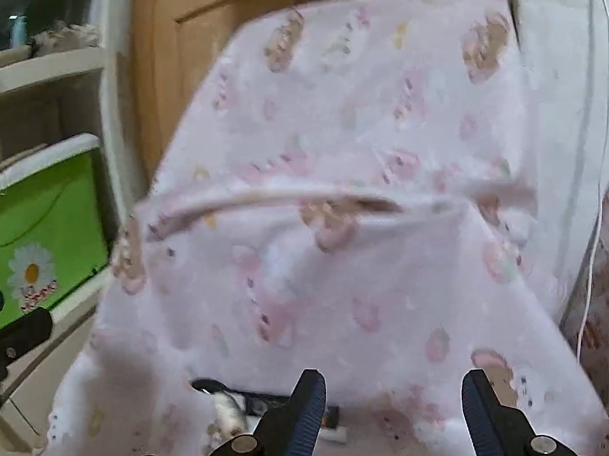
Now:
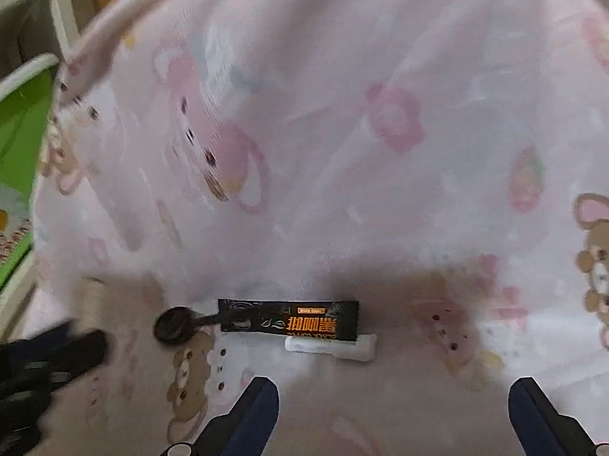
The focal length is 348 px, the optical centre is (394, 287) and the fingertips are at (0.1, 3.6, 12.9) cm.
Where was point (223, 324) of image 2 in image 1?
[246, 410]
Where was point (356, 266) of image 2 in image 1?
[339, 387]
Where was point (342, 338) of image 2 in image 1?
[328, 427]
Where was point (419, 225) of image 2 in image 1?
[376, 368]
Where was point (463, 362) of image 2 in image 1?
[402, 447]
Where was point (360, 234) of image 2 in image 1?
[343, 370]
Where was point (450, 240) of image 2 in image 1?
[393, 376]
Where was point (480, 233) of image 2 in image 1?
[411, 373]
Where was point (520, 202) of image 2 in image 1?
[435, 356]
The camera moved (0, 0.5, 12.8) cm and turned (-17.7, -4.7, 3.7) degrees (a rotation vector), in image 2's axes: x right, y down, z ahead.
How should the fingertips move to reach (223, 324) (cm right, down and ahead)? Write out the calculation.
Match in image 1: (246, 410)
Lens distortion: too large to triangulate
Estimated depth ≈ 20.8 cm
Right of the camera ≈ -11.2 cm
Down from the camera ≈ 2.4 cm
From the fingertips = (right, down, depth) − fingertips = (-11.2, 2.4, 20.8) − (0.1, 3.6, 12.9) = (-11.3, -1.2, 7.9) cm
Is that point where the fingertips would close? no
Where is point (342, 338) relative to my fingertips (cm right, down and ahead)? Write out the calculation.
Match in image 1: (328, 427)
Lens distortion: too large to triangulate
Estimated depth ≈ 18.7 cm
Right of the camera = (x − centre x) × depth ÷ focal length = (342 − 394) × 18.7 ÷ 348 = -2.8 cm
Down from the camera = (y − centre y) × depth ÷ focal length = (338 − 287) × 18.7 ÷ 348 = 2.7 cm
From the fingertips = (right, down, depth) − fingertips = (-2.8, 2.7, 18.7) − (0.1, 3.6, 12.9) = (-2.9, -0.9, 5.8) cm
Is that point where the fingertips would close? no
